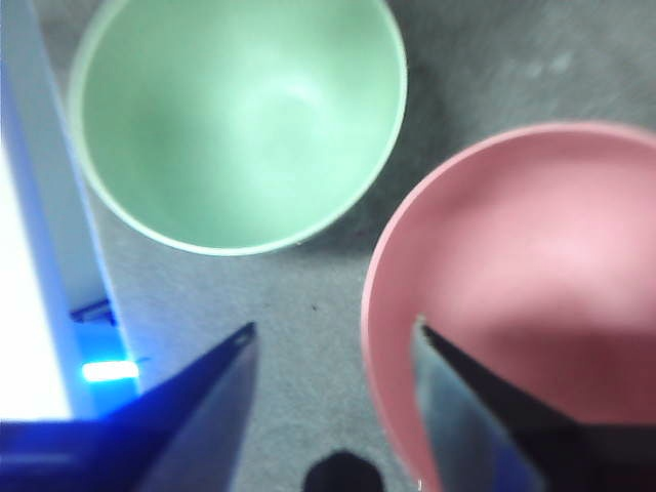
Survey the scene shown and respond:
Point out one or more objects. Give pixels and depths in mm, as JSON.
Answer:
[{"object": "green bowl", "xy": [241, 112], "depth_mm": 266}, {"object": "red bowl", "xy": [532, 268], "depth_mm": 233}]

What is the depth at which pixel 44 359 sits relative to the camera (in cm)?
26.0

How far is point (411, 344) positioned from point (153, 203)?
0.504ft

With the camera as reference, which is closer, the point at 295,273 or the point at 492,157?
the point at 492,157

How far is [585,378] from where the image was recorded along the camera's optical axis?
0.215 meters

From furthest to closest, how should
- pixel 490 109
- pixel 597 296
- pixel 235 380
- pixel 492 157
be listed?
pixel 490 109 > pixel 597 296 > pixel 492 157 > pixel 235 380

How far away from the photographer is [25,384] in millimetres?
259

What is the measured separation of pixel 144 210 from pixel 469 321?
16.4 cm

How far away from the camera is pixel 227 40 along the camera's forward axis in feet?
0.825

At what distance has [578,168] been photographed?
19.3cm

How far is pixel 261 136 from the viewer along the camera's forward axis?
26.5 centimetres

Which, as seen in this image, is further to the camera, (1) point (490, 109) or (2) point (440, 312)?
(1) point (490, 109)

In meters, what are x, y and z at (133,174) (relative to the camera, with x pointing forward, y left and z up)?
(0.218, 0.095, 0.033)

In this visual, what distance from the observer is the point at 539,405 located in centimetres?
8.9

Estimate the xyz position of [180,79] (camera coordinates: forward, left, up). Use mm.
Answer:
(248, 83, 88)

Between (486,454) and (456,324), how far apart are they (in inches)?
6.20

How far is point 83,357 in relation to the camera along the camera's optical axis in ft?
0.853

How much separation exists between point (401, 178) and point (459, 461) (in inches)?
7.20
